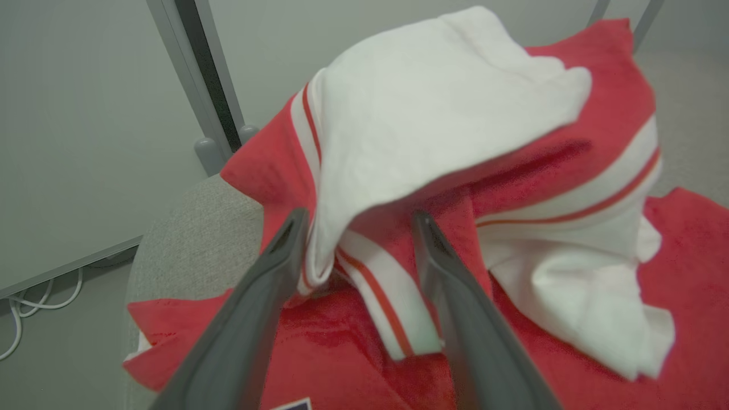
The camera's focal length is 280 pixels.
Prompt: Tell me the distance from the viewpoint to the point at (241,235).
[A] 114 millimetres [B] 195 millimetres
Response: [B]

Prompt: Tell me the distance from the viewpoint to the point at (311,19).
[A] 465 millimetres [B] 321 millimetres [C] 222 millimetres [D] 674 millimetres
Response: [A]

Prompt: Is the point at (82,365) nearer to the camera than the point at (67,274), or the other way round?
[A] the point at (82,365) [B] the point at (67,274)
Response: [A]

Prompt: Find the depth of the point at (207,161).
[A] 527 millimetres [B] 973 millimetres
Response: [A]

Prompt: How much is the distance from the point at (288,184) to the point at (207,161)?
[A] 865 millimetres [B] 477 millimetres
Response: [B]

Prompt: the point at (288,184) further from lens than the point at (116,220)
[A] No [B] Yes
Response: [A]

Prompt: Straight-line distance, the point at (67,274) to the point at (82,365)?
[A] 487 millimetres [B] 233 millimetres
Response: [B]

